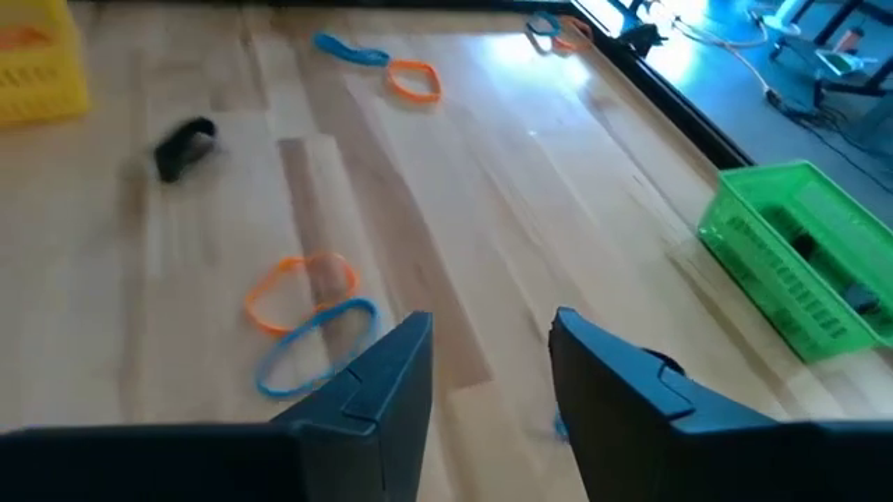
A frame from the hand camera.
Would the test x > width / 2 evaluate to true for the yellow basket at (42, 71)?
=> no
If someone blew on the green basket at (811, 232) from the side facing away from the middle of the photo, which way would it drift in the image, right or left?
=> left
